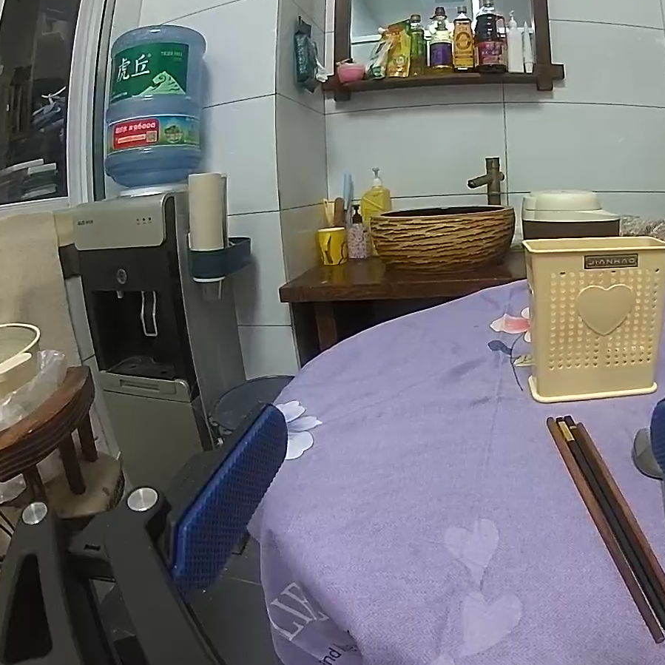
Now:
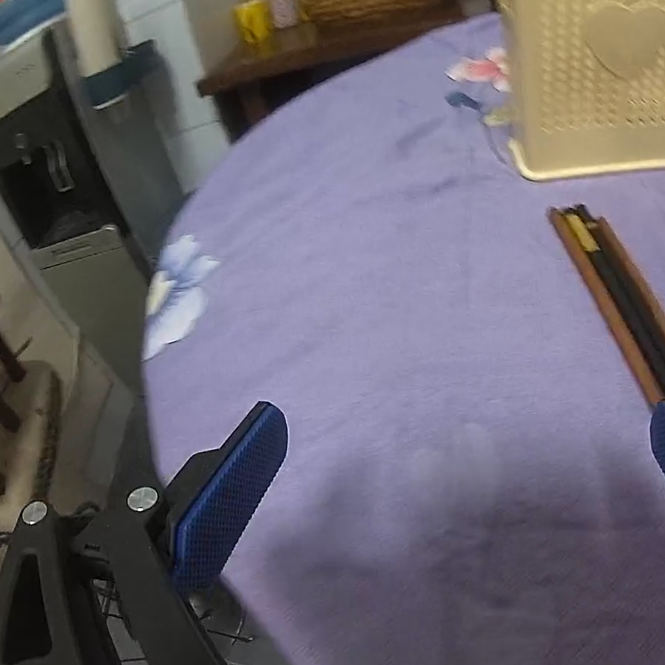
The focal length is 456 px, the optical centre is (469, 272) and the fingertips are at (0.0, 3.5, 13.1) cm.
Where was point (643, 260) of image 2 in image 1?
[603, 448]
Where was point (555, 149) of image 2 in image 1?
[556, 382]
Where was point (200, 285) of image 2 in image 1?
[309, 431]
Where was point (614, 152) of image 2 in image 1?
[596, 384]
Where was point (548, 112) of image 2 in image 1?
[553, 358]
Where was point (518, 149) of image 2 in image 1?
[533, 382]
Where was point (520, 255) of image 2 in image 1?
[524, 443]
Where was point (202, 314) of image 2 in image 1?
[309, 449]
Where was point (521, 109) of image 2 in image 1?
[536, 355]
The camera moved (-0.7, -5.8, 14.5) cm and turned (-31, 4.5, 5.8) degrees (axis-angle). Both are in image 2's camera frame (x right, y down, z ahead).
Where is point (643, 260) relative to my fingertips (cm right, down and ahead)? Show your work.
Same point in image 1: (603, 448)
Lens distortion: too large to triangulate
Depth: about 23.2 cm
Right of the camera: about 9.3 cm
Down from the camera: about -0.7 cm
From the fingertips = (right, down, depth) - fingertips = (9.3, -0.7, 23.2) - (0.0, 3.5, 13.1) = (9.3, -4.2, 10.1) cm
Between the fingers? no
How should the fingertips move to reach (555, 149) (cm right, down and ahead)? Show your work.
Same point in image 1: (556, 382)
Lens distortion: small
Corrected for the turn = (556, 382) rotated by (31, -4.5, -5.8) degrees = (518, 121)
Parallax in x = 518 - 555 = -37 px
Pixels from centre = 518 - 469 = 49 px
Depth = (focal length * move right - pixels from centre * move ahead) / parallax = (456 * (-0.7) - 49 * 14.5) / (-37) = (-319.2 - 710.5) / (-37) = -1029.7 / (-37) = 27.8 cm
Right of the camera: about 5.4 cm
Down from the camera: about -7.9 cm
From the fingertips = (right, down, depth) - fingertips = (5.4, -7.9, 27.8) - (0.0, 3.5, 13.1) = (5.4, -11.4, 14.7) cm
Between the fingers? no
